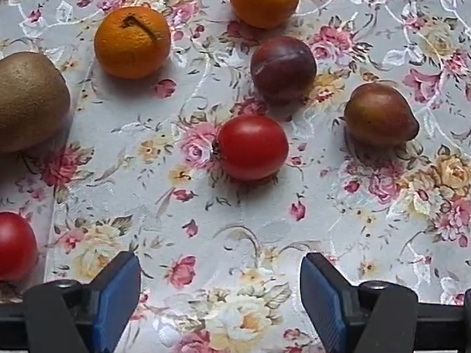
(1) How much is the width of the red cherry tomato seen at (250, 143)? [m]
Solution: About 0.034 m.
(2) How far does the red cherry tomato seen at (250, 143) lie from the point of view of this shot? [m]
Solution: About 0.235 m.
